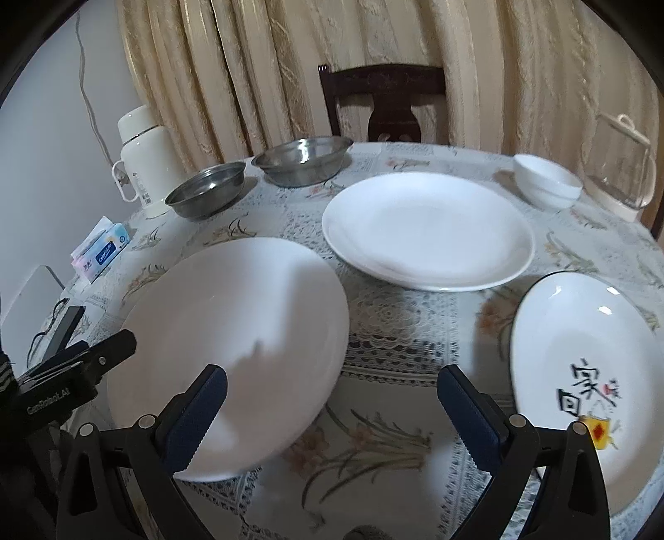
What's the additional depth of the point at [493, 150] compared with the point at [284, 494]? 384 mm
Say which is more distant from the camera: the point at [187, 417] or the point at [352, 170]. the point at [352, 170]
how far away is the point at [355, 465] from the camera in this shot 114 mm
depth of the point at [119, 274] 297 mm
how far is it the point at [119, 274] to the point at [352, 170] 414 mm
